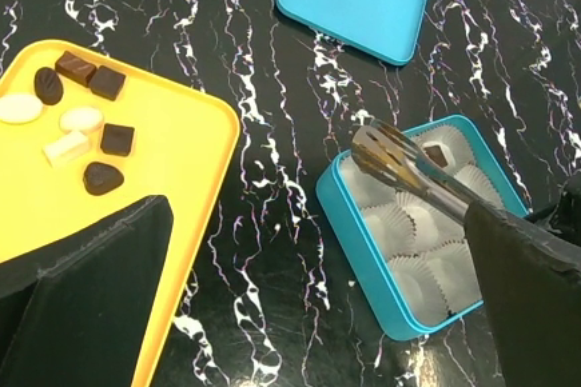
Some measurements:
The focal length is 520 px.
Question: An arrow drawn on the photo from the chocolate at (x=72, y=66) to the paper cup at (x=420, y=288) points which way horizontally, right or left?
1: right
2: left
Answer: 1: right

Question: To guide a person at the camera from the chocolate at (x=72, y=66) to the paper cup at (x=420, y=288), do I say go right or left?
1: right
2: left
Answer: 1: right

